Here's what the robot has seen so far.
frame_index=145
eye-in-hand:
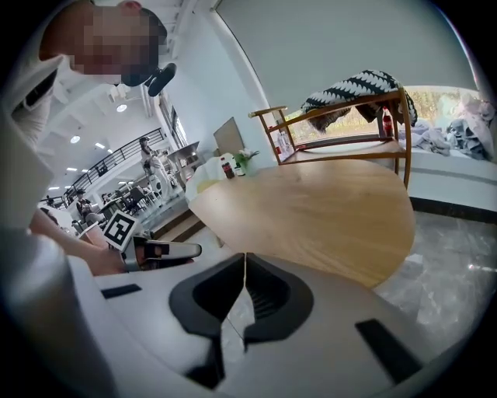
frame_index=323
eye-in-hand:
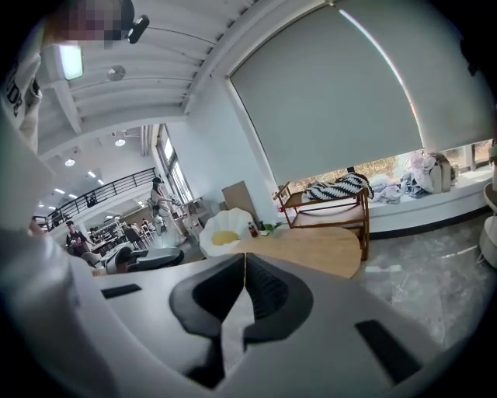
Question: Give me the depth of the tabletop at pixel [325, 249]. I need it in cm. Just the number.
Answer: 61.0

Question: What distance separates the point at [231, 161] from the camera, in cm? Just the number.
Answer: 167.8

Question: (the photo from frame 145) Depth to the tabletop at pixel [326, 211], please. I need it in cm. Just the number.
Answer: 21.3

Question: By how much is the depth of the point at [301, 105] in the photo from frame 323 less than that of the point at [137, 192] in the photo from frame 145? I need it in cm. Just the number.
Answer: 203.8

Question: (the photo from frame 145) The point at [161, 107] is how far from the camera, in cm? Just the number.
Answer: 439.9

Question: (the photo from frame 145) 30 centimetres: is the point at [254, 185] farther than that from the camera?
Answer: yep

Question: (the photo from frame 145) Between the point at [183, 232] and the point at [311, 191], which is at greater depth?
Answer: point at [183, 232]

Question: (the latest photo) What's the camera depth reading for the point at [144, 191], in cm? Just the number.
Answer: 553.0

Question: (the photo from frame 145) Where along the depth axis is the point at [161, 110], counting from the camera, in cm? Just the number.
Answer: 462.4

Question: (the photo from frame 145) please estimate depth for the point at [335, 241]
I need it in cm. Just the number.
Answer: 15.0

